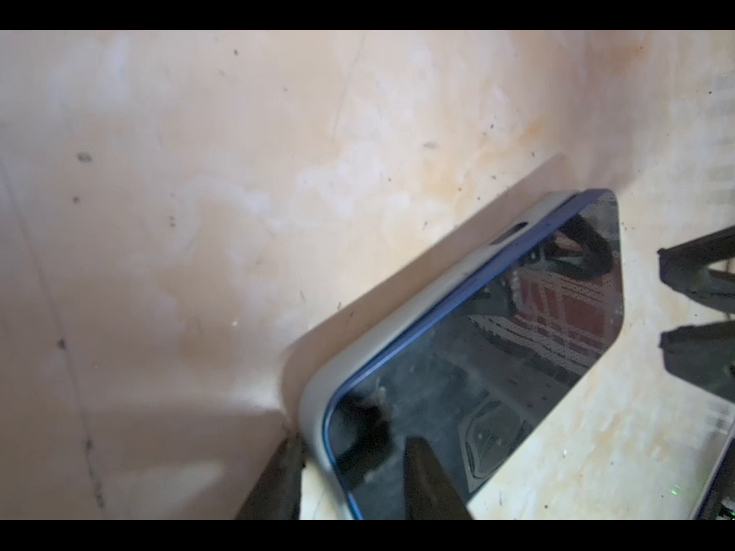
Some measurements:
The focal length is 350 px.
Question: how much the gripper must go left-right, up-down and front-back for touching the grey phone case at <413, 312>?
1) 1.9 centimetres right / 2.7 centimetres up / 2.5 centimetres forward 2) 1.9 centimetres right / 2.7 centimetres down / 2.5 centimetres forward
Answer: 1)

